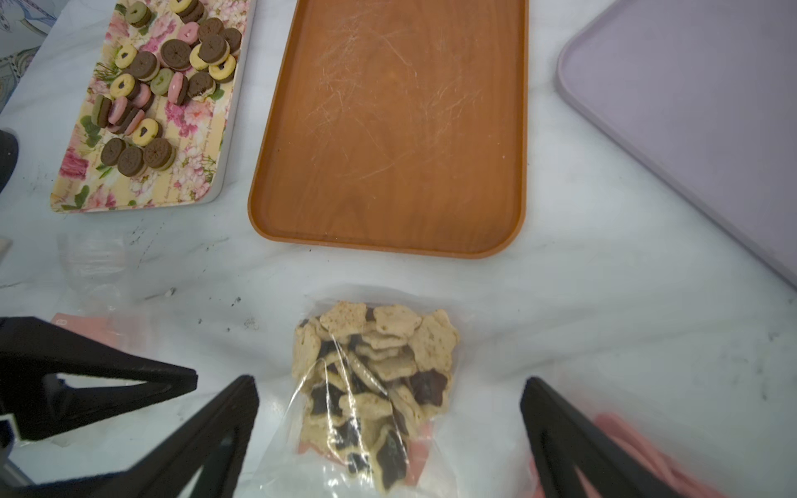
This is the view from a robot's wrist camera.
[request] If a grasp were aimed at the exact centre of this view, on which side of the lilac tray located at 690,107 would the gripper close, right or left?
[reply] left
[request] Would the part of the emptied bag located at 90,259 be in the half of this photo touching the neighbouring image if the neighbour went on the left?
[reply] yes
